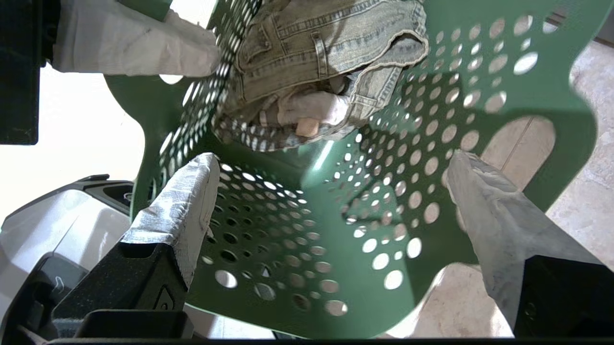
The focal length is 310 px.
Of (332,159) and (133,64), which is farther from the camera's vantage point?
(332,159)

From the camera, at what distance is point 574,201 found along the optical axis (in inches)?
19.57

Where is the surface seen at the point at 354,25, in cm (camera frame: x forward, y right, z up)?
(40.3, 6.1, 19.5)

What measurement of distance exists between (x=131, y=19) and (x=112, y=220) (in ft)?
0.941

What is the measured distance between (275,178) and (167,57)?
1.268ft

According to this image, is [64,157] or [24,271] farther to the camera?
[64,157]

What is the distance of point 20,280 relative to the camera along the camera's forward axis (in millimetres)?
402

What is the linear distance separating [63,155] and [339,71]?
2.133 feet

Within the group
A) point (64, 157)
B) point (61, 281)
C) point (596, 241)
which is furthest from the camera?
point (64, 157)

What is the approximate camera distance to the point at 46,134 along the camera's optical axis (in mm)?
678

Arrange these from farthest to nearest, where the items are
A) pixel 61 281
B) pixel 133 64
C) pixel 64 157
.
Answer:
pixel 64 157, pixel 61 281, pixel 133 64

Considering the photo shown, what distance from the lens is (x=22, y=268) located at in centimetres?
39.9

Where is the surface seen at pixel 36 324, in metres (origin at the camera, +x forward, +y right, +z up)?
(0.463, -0.414, -0.231)

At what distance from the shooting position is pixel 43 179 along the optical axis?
69.3 cm

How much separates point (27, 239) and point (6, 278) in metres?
0.067

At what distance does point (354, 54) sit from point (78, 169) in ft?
2.118

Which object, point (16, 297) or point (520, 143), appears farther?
point (520, 143)

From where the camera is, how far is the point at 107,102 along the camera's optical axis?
0.643 metres

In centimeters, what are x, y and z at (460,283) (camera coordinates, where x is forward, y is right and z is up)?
(54.7, 27.3, -19.8)

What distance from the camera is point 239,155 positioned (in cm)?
53.9

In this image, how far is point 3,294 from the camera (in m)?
0.410

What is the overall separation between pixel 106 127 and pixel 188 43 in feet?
1.932

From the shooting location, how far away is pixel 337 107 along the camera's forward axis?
1.523ft
